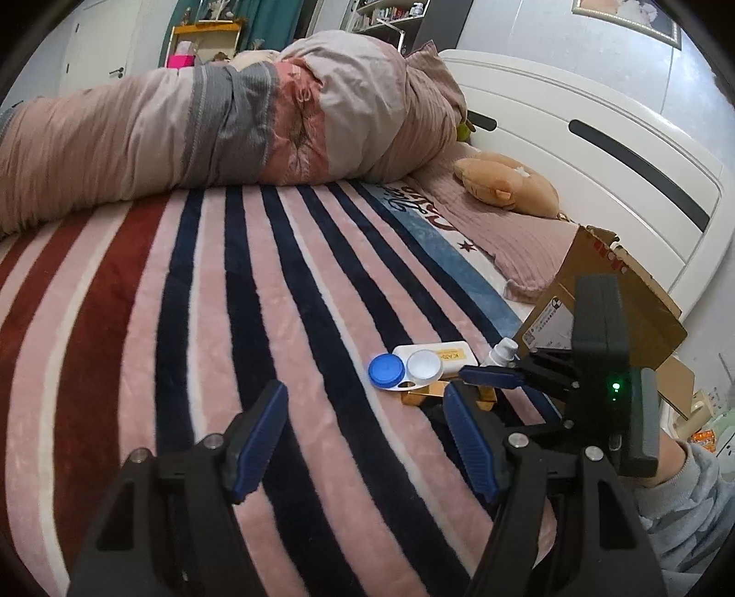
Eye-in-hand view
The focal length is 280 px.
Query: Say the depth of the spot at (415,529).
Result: Approx. 5.8 inches.
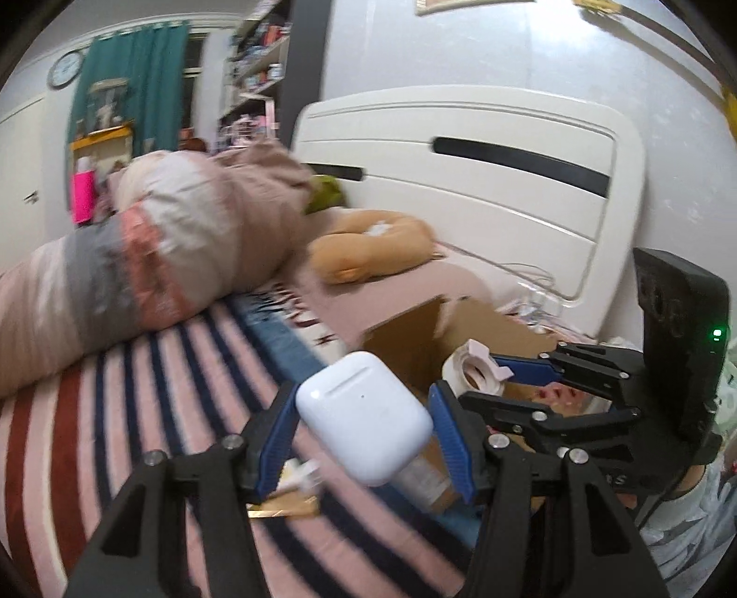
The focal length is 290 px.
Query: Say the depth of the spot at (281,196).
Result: Approx. 24.3 inches.
